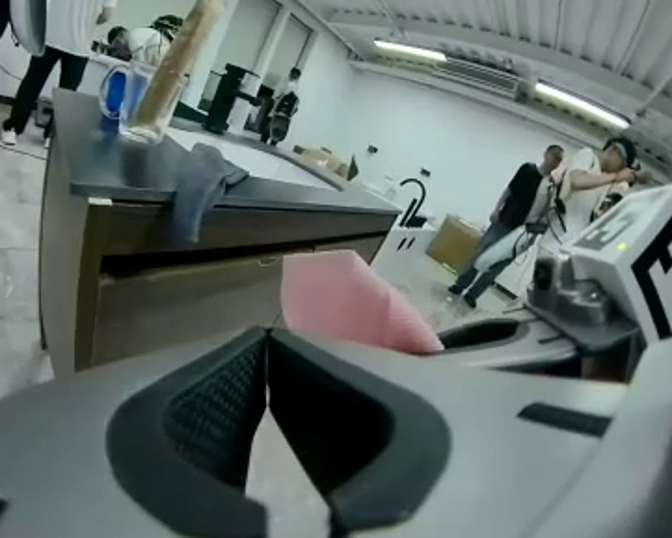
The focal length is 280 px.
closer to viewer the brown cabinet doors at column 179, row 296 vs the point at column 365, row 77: the brown cabinet doors at column 179, row 296
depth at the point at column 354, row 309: 0.163 metres
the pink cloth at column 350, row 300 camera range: 0.163 metres
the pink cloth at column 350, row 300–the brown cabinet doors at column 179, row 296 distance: 0.232 metres
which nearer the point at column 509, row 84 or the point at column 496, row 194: the point at column 509, row 84
